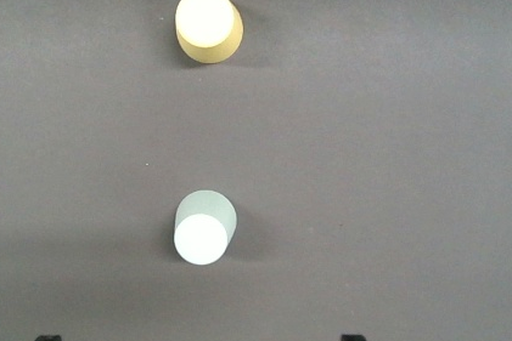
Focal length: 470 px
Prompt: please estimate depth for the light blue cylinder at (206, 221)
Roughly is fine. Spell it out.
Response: five hundred one millimetres

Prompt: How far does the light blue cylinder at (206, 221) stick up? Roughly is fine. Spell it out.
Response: eighty-seven millimetres

